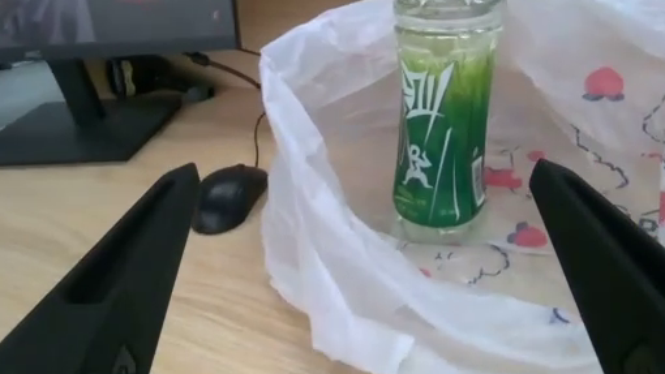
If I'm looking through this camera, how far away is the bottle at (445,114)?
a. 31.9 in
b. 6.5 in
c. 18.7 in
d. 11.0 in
d
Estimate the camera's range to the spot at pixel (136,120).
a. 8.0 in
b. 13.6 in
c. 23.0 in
c
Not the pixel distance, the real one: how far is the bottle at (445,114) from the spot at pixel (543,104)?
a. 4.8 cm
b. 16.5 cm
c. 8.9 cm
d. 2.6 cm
b
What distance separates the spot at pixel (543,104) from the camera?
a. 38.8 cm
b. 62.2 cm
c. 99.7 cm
a
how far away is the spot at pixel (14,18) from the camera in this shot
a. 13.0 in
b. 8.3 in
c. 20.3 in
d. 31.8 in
c
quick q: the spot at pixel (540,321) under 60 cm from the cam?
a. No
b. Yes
b
